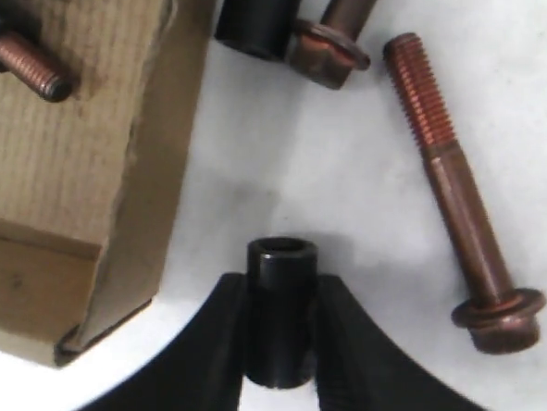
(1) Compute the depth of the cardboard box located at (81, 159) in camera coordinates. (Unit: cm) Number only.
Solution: 13.7
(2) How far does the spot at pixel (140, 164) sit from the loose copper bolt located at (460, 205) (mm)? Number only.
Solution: 75
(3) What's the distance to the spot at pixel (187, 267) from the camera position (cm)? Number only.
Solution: 13.7
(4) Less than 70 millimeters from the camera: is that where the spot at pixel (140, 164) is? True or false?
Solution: False
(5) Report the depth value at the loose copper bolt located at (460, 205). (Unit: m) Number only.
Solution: 0.108
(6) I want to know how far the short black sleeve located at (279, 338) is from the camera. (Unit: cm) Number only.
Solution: 10.8
